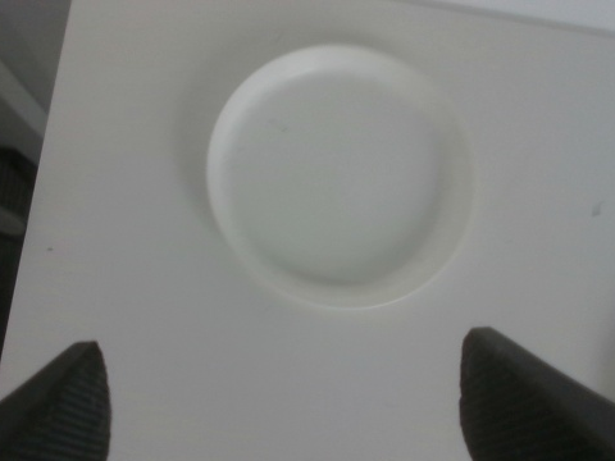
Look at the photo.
point (593, 23) distance from viewpoint:
47 centimetres.
viewer distance to point (352, 374):
39 centimetres.
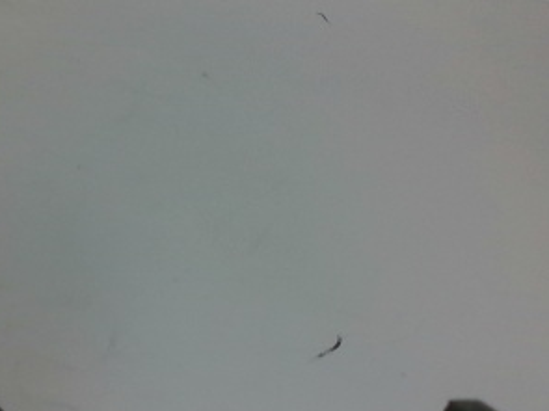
point (328, 95) distance from viewpoint:
44 centimetres.
viewer distance to point (134, 125):
38 centimetres.
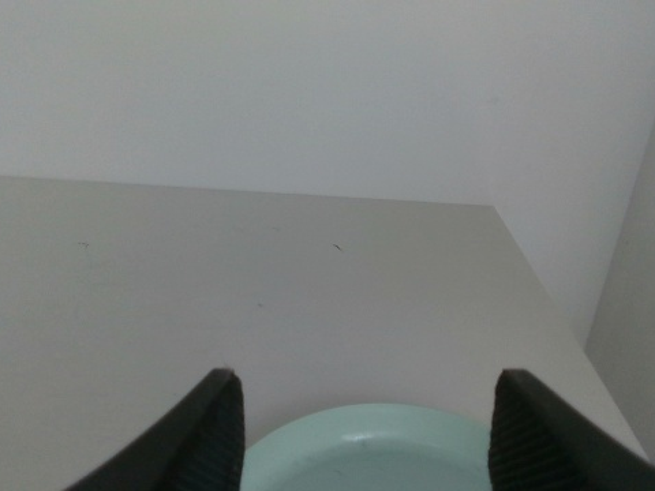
point (476, 438) distance from viewpoint:
32 centimetres.
viewer distance to point (468, 367):
40 centimetres.
